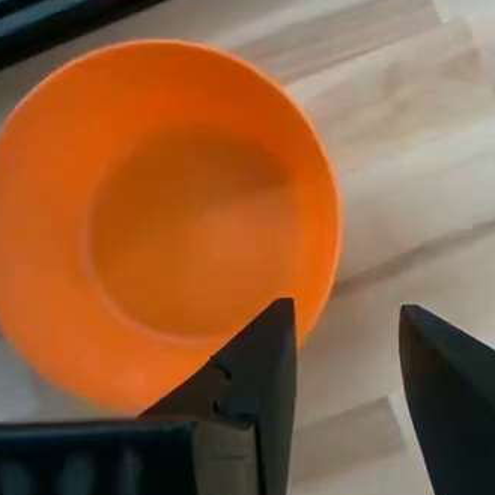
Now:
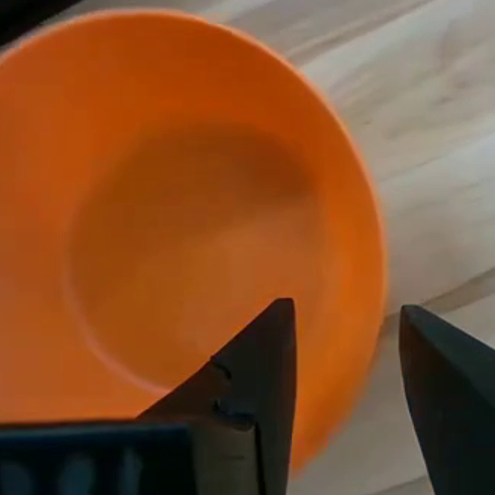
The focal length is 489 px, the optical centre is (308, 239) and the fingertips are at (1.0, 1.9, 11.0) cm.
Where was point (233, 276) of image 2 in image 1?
[219, 246]
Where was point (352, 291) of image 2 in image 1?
[313, 256]
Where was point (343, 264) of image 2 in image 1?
[308, 239]
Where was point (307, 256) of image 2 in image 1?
[280, 233]
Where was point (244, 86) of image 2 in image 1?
[240, 100]
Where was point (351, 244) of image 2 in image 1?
[315, 224]
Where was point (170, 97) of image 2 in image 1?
[179, 104]
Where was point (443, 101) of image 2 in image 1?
[384, 121]
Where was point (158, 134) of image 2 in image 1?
[164, 133]
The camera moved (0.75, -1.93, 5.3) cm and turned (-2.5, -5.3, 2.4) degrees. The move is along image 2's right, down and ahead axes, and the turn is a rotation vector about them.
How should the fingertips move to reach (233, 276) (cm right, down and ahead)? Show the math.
In image 1: (219, 246)
Lens distortion: small
With the camera's turn undone = (219, 246) rotated by (2.5, 5.3, -2.4) degrees = (265, 227)
Parallax in y = 227 − 276 = -49 px
Pixels from centre = 227 − 239 = -12 px
Depth = (focal length × move down − pixels from centre × move ahead) / parallax = (489 × (-1.93) − (-12) × 5.3) / (-49) = (-943.77 − (-63.6)) / (-49) = -880.17 / (-49) = 18.0 cm
Right of the camera = (x − centre x) × depth / focal length = (233 − 308) × 18.0 / 489 = -2.8 cm
Down from the camera = (y − centre y) × depth / focal length = (276 − 239) × 18.0 / 489 = 1.4 cm
Offset = (right, down, depth) − fingertips = (-2.8, 1.4, 18.0) − (1.0, 1.9, 11.0) = (-3.8, -0.5, 7.0) cm
Is that point where the fingertips would close? no
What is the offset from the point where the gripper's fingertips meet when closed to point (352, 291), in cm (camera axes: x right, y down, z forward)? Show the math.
In image 1: (313, 256)
Lens distortion: small
With the camera's turn undone = (313, 256) rotated by (2.5, 5.3, -2.4) degrees = (359, 234)
Parallax in y = 234 − 291 = -57 px
Pixels from centre = 234 − 239 = -5 px
Depth = (focal length × move down − pixels from centre × move ahead) / parallax = (489 × (-1.93) − (-5) × 5.3) / (-57) = (-943.77 − (-26.5)) / (-57) = -917.27 / (-57) = 16.1 cm
Right of the camera = (x − centre x) × depth / focal length = (352 − 308) × 16.1 / 489 = 1.4 cm
Down from the camera = (y − centre y) × depth / focal length = (291 − 239) × 16.1 / 489 = 1.7 cm
Offset = (right, down, depth) − fingertips = (1.4, 1.7, 16.1) − (1.0, 1.9, 11.0) = (0.4, -0.2, 5.1) cm
Is that point where the fingertips would close? no
